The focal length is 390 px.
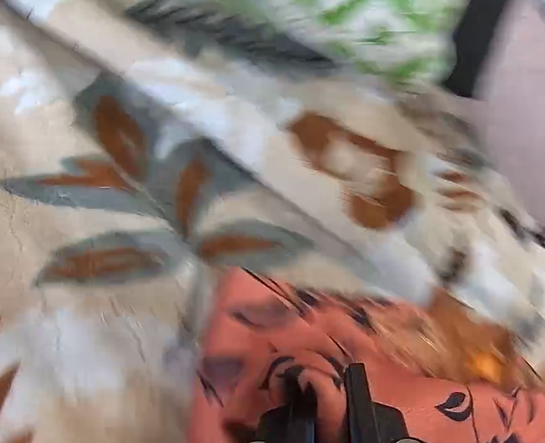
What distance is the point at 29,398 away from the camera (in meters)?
0.132

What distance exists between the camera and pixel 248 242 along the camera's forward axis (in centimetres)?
23.9

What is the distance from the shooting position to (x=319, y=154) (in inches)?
11.24

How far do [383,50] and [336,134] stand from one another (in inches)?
3.24

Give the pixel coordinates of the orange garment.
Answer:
[483,410]

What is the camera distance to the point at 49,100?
0.634ft

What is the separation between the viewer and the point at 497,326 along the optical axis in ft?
1.182

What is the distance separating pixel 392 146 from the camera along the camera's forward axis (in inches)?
14.69

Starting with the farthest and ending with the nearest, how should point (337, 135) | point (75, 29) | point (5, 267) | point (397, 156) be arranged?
point (397, 156) > point (337, 135) > point (75, 29) > point (5, 267)

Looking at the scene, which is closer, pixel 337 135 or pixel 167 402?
pixel 167 402

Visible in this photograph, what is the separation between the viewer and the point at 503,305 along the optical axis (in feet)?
1.255

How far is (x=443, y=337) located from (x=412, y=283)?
0.171ft

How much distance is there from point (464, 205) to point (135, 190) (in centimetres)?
35.9

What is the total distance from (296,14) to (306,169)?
0.386 feet

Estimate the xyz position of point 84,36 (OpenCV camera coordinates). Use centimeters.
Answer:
(-12.3, -12.1, 20.7)

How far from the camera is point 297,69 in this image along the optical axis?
1.089ft

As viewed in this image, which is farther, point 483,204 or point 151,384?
point 483,204

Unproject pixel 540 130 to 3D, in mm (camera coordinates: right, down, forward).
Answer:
(359, -140, 428)
